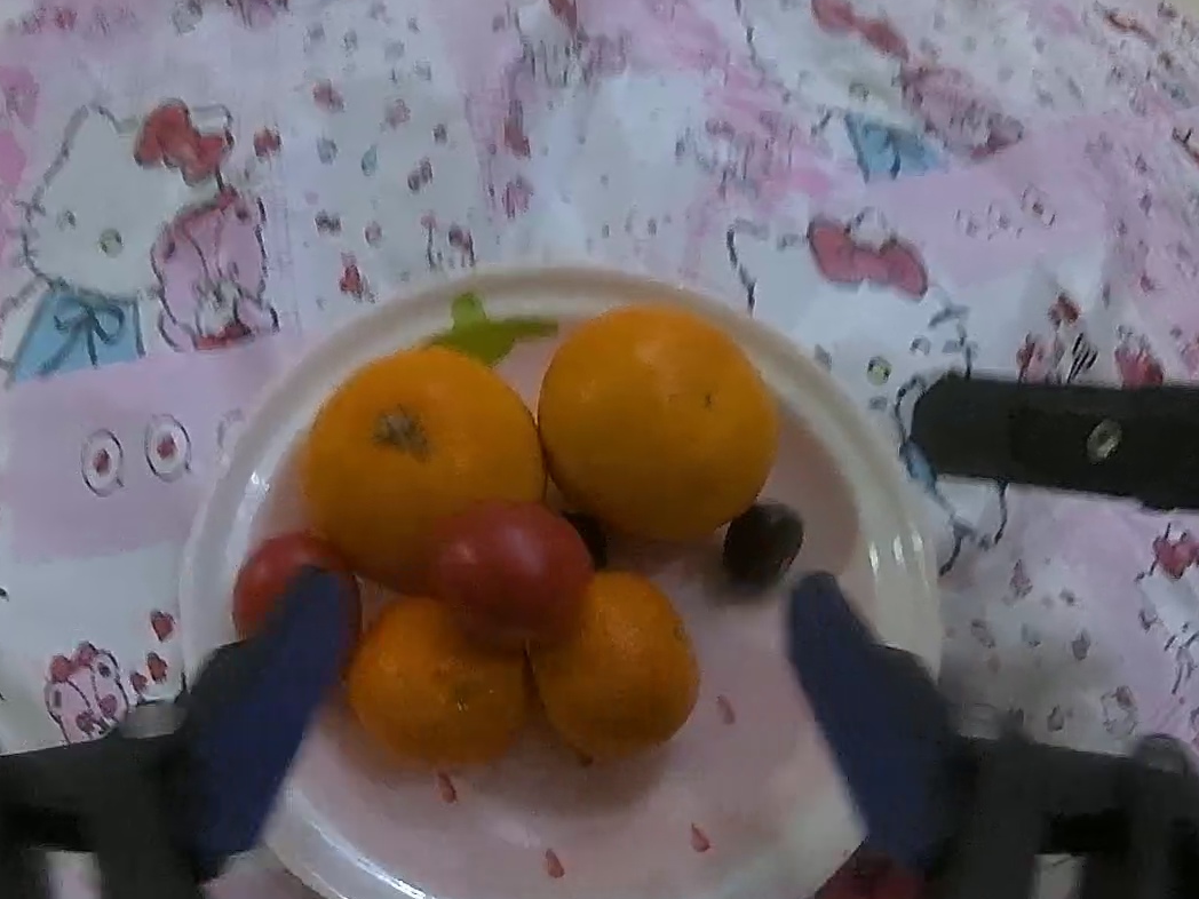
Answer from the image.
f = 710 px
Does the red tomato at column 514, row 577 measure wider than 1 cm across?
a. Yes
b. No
a
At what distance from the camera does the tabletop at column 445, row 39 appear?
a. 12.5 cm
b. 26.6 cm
b
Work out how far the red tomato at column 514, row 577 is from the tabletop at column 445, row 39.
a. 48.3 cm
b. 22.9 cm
b
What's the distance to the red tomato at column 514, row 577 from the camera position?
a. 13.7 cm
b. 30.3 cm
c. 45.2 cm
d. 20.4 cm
a
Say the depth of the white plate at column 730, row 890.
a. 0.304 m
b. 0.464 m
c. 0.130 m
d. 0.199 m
c
